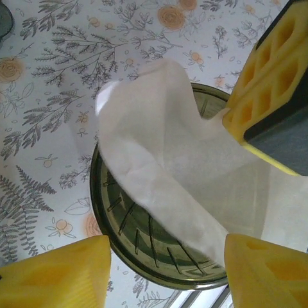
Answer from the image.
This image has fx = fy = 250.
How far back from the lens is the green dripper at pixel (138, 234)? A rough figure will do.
0.13m
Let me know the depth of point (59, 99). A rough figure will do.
0.29m
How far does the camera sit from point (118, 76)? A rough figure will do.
0.31m
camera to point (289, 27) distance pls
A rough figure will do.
0.08m
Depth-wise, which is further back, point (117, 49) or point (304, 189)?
point (117, 49)
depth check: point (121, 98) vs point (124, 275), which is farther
point (124, 275)
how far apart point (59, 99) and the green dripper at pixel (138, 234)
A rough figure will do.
0.22m
